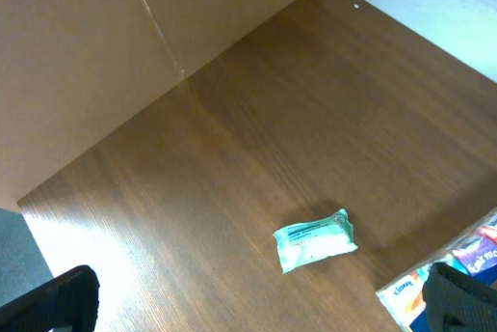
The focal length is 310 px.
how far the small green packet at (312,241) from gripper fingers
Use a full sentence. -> Measured at the fingertips, my distance to the small green packet at (312,241) is 36.6 cm.
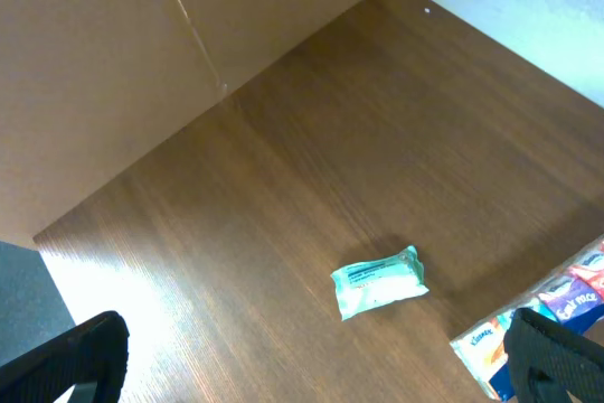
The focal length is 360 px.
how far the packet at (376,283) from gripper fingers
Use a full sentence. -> Measured at the fingertips, my distance to the packet at (376,283) is 35.8 cm.
